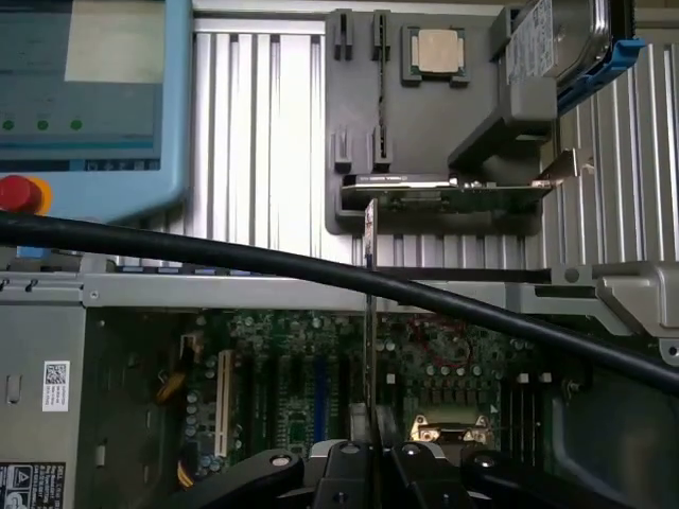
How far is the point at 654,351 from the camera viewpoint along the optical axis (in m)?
0.238

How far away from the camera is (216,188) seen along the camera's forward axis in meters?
0.395

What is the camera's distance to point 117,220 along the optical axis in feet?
1.145

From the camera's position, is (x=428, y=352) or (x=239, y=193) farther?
(x=239, y=193)

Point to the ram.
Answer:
[368, 317]

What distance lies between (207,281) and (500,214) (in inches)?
11.60

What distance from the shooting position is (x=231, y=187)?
39.6 cm

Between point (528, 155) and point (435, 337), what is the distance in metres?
0.198

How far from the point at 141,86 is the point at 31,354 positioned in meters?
0.252

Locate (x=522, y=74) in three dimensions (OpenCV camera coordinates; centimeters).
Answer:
(15.5, -15.6, 35.0)

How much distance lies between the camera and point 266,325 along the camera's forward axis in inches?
14.52

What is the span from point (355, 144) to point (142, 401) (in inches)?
10.96

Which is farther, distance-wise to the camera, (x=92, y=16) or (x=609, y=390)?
(x=92, y=16)

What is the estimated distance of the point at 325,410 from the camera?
363 millimetres

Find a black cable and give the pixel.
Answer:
(212, 252)

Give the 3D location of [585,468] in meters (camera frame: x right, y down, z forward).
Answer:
(0.198, 0.168, 0.331)

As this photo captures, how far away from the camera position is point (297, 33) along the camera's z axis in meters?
0.411

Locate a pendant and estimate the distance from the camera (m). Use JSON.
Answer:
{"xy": [85, 95], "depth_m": 0.362}

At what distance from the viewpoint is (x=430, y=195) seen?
329 millimetres
